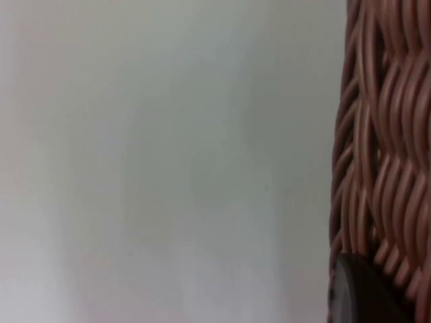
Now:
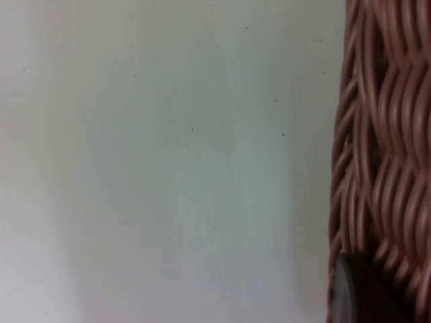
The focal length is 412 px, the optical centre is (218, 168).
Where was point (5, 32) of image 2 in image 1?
[188, 132]
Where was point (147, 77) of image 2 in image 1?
[276, 187]
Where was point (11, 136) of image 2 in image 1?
[171, 216]
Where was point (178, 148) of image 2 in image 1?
[287, 250]
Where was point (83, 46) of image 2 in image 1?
[238, 154]
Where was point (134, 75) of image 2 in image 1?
[267, 183]
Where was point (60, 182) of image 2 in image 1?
[196, 263]
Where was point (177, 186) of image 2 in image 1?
[280, 284]
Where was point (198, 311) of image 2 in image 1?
out of view
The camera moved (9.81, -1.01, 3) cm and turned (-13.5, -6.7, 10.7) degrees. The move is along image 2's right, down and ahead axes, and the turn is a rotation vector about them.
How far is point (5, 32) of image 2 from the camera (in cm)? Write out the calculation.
Same point in image 1: (188, 132)
Lens distortion: small
Corrected for the turn = (188, 132) rotated by (13.5, 6.7, -10.7) degrees = (220, 33)
Shift in x = 220 - 5 = 215 px
Pixels from centre = 220 - 218 = 2 px
Depth = (focal length * move right - pixels from centre * move ahead) / shift = (412 * 9.81 - 2 * 3) / 215 = (4041.72 - 6) / 215 = 4035.72 / 215 = 18.8 cm
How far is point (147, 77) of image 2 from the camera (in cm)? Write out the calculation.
Same point in image 1: (276, 187)
Lens distortion: small
Corrected for the turn = (276, 187) rotated by (13.5, 6.7, -10.7) degrees = (321, 72)
Shift in x = 321 - 147 = 174 px
Pixels from centre = 321 - 218 = 103 px
Depth = (focal length * move right - pixels from centre * move ahead) / shift = (412 * 9.81 - 103 * 3) / 174 = (4041.72 - 309) / 174 = 3732.72 / 174 = 21.5 cm
